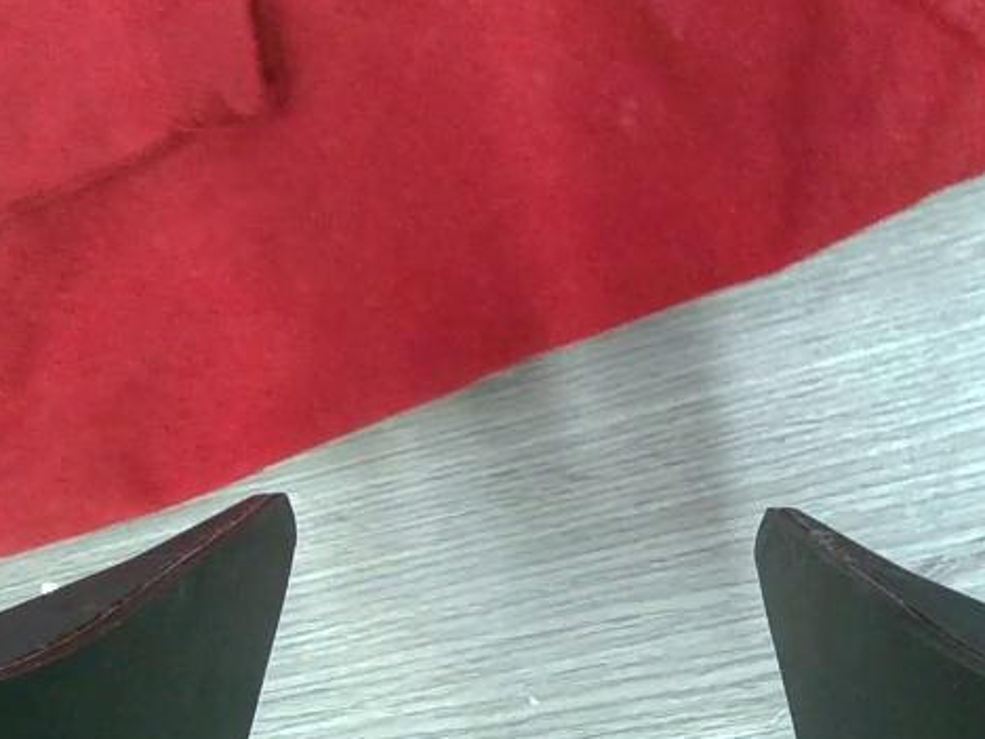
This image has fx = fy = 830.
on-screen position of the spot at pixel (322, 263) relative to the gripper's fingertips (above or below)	Above.
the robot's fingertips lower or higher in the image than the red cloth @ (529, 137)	Lower.
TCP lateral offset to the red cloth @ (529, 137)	0.1 centimeters to the right.
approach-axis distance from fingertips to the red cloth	8.2 centimeters.
